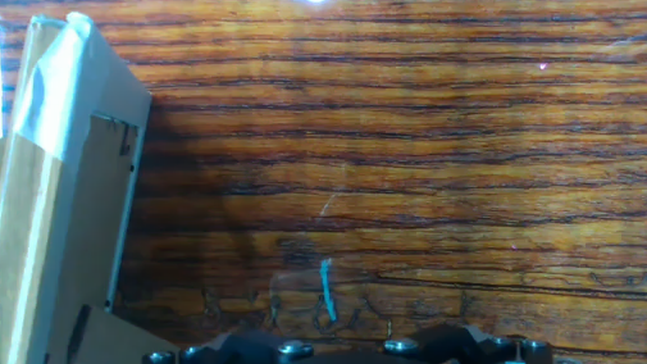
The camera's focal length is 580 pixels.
nearer to lens (pixel (154, 148) / pixel (33, 141)): pixel (33, 141)
pixel (455, 133) depth from viewpoint (cm): 41.6
pixel (33, 141) → pixel (268, 60) length (cm): 26.4
distance camera to pixel (215, 68) (cm): 42.5
pixel (505, 333) depth (cm): 41.4
